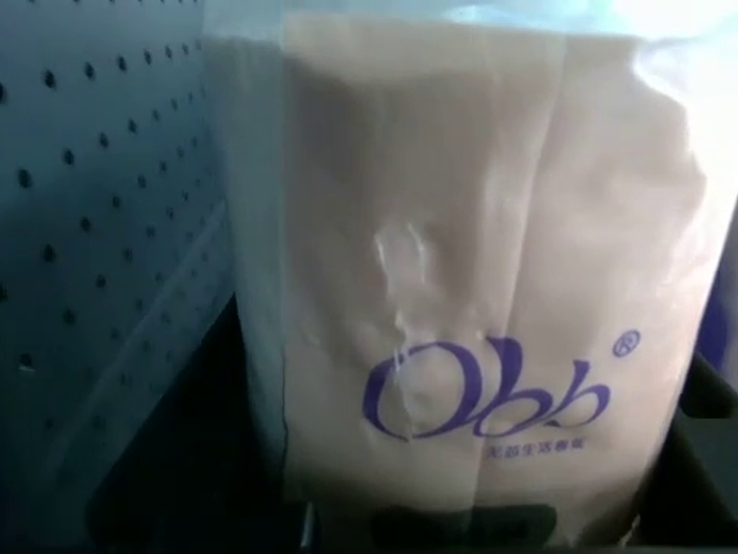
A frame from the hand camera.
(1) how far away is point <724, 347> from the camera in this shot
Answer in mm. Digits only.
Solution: 162
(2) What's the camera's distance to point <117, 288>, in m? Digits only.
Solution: 0.220
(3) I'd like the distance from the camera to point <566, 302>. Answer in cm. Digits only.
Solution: 6.3
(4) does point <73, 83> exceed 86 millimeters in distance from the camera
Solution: yes
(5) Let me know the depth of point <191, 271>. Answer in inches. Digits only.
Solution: 12.2
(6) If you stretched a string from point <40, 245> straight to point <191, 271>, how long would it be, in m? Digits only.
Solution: 0.144
